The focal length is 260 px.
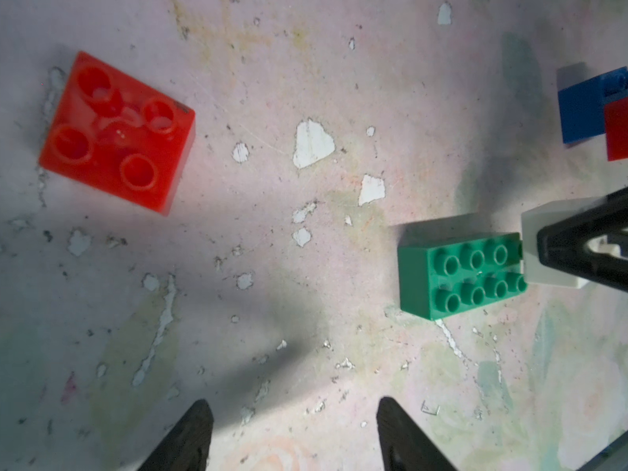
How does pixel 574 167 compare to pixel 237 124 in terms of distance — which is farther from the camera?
pixel 574 167

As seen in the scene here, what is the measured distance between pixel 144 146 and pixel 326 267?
8.0cm

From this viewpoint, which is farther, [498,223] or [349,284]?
[498,223]

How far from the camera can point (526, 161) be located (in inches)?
6.80

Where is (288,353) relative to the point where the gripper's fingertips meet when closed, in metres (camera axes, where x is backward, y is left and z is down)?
(-0.020, 0.004, -0.008)

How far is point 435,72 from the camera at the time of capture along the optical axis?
141mm

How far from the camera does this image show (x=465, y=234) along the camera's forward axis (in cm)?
15.4

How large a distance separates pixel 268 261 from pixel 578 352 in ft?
0.82

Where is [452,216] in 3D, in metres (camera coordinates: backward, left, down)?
(-0.149, -0.074, -0.009)

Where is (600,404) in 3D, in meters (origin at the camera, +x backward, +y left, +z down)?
(-0.227, -0.234, 0.130)

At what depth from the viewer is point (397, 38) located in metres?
0.13

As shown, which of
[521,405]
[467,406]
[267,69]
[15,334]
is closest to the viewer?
[15,334]

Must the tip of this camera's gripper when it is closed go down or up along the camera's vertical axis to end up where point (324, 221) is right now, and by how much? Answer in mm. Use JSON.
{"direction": "up", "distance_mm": 61}

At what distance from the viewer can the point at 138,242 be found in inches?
3.46

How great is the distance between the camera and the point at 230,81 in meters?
0.10

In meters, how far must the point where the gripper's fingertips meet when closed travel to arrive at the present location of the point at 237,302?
0.04

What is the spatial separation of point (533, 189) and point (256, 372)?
19.2 centimetres

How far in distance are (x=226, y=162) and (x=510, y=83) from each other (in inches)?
6.55

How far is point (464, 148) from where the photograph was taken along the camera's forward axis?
151 millimetres

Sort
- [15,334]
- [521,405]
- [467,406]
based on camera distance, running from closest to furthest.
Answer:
1. [15,334]
2. [467,406]
3. [521,405]

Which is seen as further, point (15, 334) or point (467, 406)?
point (467, 406)

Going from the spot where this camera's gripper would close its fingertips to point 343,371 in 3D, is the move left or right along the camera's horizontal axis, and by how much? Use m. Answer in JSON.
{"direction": "right", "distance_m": 0.021}

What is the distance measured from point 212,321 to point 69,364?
0.153 feet

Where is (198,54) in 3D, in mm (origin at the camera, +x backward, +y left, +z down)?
(-95, 42, -60)

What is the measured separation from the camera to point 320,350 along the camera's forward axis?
0.388ft

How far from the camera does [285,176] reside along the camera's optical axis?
0.11m

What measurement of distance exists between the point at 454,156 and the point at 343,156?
0.07 meters
